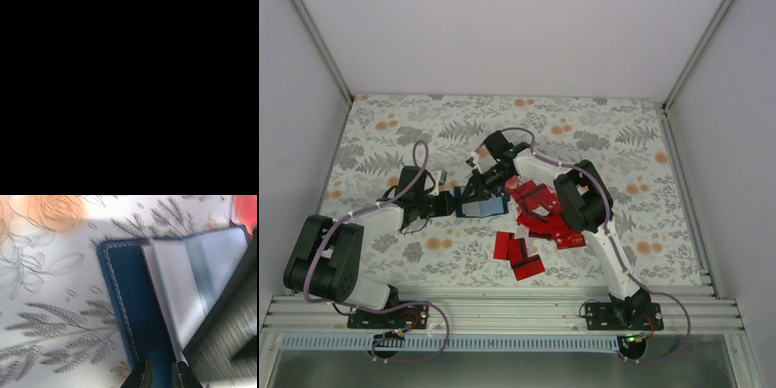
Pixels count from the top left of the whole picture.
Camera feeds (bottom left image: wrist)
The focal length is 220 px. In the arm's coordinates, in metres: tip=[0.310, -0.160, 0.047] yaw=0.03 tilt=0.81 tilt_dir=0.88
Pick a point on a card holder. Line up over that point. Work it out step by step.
Card holder: at (129, 296)
Where the gripper would land: (126, 362)
Offset right in the picture ≈ 0.001 m
Offset up in the picture ≈ 0.038 m
Picture right, in the arm's axes = (cos(yaw), sin(yaw)) = (cos(0.03), sin(0.03)) = (1.000, 0.030)
Picture up, in the arm's axes = (-sin(yaw), cos(yaw)) = (-0.030, 1.000)
Move = offset right × picture right + offset up × picture up = 0.001 × (1.000, 0.030) + 0.038 × (-0.030, 1.000) = (0.000, 0.038) m
Target = tip + move = (0.310, -0.160) + (0.000, 0.038) = (0.310, -0.122) m
Length of the move = √(0.000² + 0.038²) = 0.038 m
Already lined up (within 0.02 m)? 0.038 ≥ 0.02, so no
